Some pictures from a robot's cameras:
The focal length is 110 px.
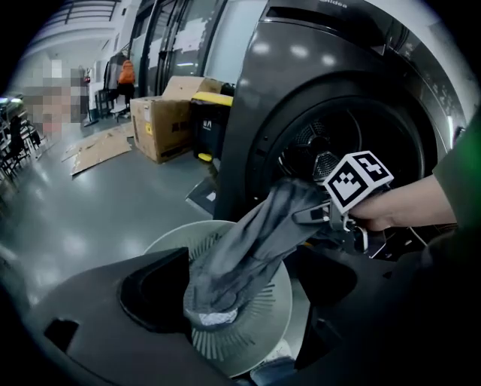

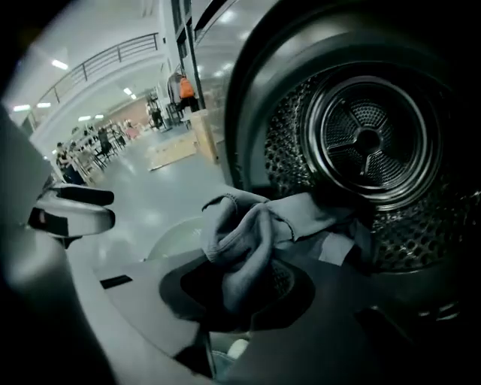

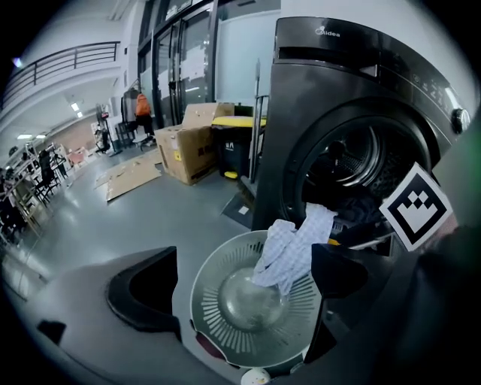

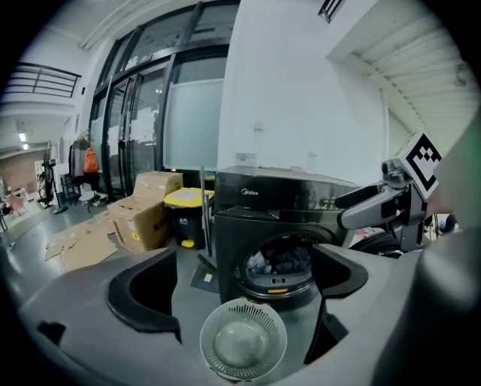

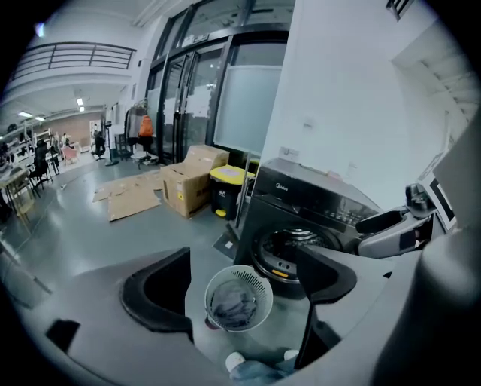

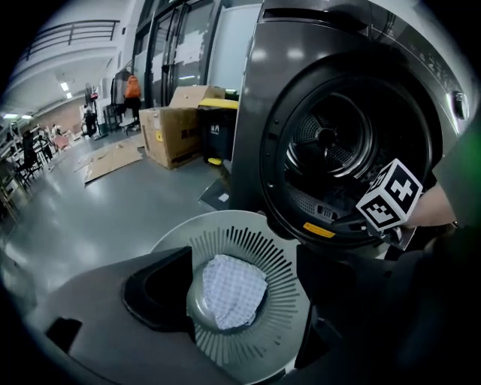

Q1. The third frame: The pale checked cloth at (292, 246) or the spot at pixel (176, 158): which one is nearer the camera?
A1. the pale checked cloth at (292, 246)

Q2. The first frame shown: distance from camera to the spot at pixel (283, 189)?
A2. around 0.276 m

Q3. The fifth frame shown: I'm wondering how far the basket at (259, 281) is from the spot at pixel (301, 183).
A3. around 0.603 m

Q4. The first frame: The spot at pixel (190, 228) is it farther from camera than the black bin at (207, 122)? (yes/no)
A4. no

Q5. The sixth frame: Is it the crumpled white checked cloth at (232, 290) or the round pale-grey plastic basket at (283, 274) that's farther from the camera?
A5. the crumpled white checked cloth

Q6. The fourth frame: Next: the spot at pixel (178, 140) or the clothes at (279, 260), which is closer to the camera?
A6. the clothes at (279, 260)

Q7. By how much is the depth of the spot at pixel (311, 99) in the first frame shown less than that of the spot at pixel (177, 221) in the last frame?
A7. 0.399 m

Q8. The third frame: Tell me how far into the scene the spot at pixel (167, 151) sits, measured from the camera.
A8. around 0.877 m

